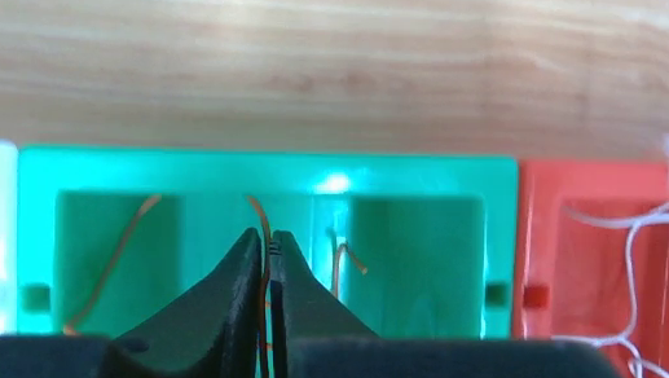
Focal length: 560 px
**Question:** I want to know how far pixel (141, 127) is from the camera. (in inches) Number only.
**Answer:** 7.8

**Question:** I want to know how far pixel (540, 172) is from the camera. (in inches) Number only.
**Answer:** 5.7

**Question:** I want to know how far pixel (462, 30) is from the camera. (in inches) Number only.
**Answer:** 8.6

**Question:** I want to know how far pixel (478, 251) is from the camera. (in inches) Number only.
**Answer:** 5.7

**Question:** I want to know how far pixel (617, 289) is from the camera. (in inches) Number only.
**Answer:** 9.3

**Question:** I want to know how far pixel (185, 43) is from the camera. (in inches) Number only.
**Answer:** 7.8

